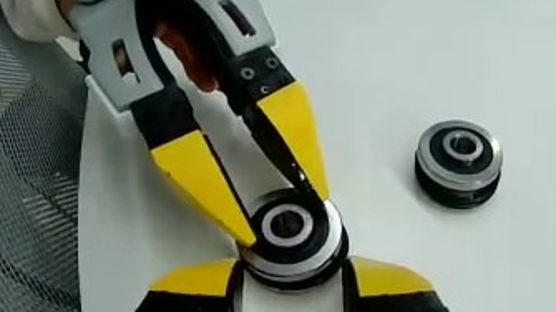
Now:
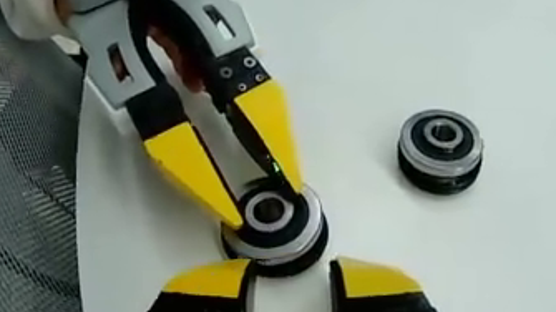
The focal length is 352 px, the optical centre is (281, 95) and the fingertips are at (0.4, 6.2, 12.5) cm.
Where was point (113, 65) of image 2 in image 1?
[117, 62]
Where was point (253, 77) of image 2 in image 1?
[276, 78]
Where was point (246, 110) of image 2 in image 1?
[270, 114]
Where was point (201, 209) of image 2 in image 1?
[210, 221]
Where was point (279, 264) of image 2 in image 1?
[297, 280]
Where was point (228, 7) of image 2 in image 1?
[246, 2]
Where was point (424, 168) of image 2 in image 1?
[442, 181]
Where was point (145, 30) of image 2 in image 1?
[153, 27]
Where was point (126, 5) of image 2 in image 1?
out of view
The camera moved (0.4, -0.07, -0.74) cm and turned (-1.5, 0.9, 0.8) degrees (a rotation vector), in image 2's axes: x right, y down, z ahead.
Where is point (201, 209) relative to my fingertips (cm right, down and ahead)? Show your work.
In image 1: (210, 221)
Lens distortion: small
With the camera's turn undone = (210, 221) rotated by (1.5, -0.9, -0.8) degrees = (207, 212)
Disparity in x = 207 - 201 = 6 px, too small to triangulate
Depth ≈ 16.0 cm
Right of the camera ≈ -3.9 cm
Down from the camera ≈ 5.5 cm
Offset = (right, down, depth) - fingertips = (-3.9, 5.5, 16.0) - (0.4, 6.2, 12.5) = (-4.3, -0.7, 3.5) cm
Between the fingers? no
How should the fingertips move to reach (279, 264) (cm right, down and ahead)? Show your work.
In image 1: (297, 280)
Lens distortion: too large to triangulate
Depth ≈ 12.1 cm
Right of the camera ≈ -0.1 cm
Down from the camera ≈ 6.3 cm
Offset = (right, down, depth) - fingertips = (-0.1, 6.3, 12.1) - (0.4, 6.2, 12.5) = (-0.5, 0.1, -0.4) cm
Between the fingers? yes
